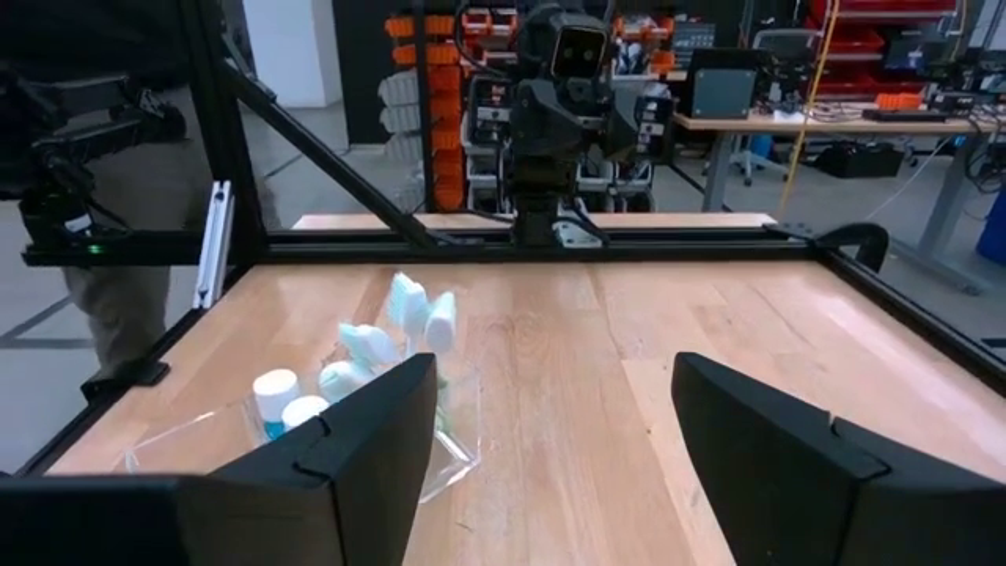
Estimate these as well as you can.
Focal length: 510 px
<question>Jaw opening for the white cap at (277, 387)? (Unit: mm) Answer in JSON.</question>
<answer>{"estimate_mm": 21}</answer>
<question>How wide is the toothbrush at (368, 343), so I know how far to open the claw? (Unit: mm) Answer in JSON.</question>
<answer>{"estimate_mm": 21}</answer>
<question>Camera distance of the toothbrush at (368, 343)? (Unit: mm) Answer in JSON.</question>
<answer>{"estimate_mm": 209}</answer>
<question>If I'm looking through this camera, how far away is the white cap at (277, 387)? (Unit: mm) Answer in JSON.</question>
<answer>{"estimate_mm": 266}</answer>
